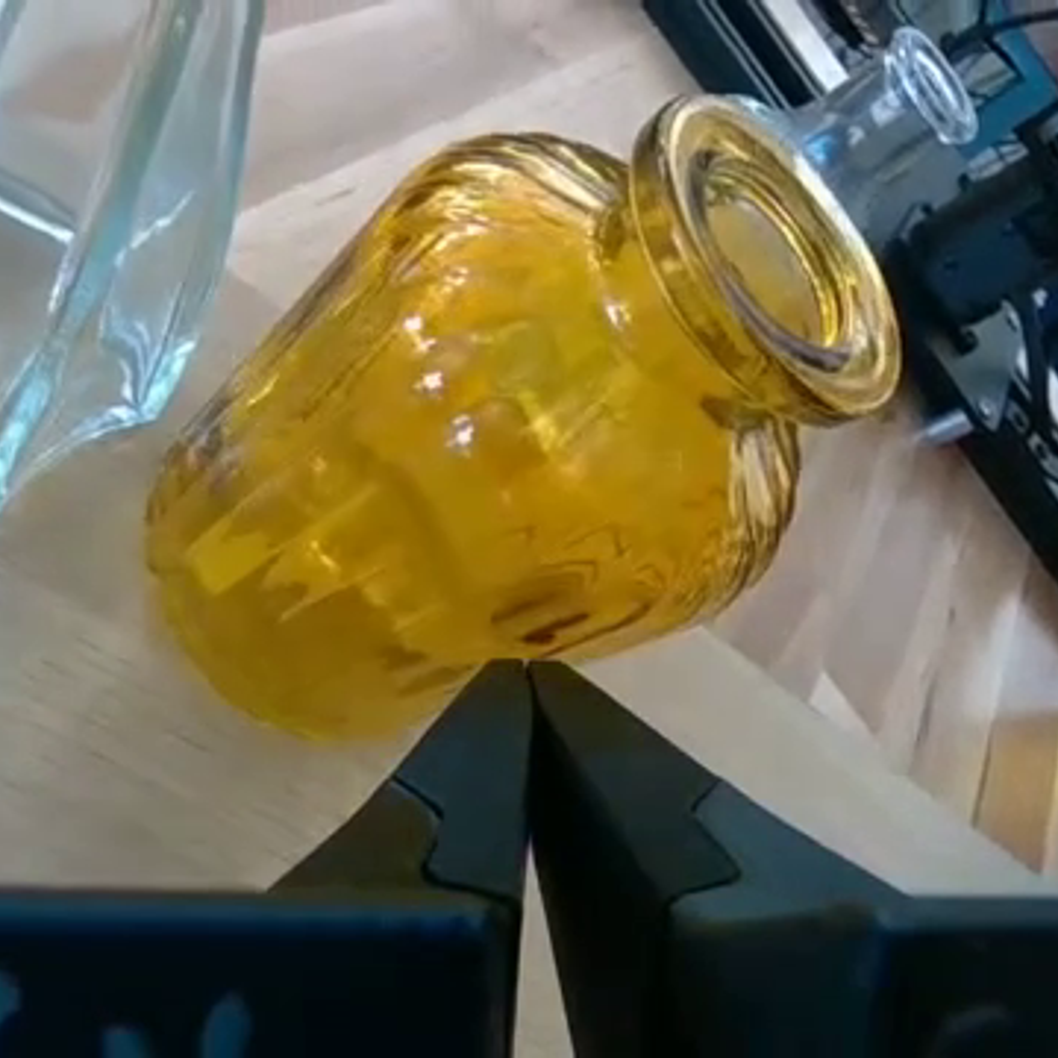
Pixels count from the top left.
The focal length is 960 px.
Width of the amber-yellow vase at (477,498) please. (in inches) 2.5 in.
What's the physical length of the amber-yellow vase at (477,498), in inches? 4.2 in.
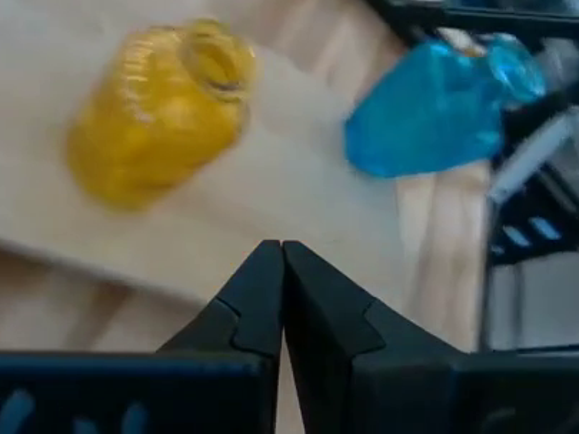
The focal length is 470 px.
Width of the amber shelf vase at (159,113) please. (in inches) 2.3 in.
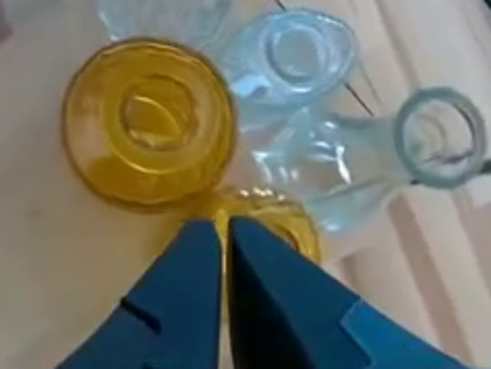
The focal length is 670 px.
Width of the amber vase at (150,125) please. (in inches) 2.8 in.
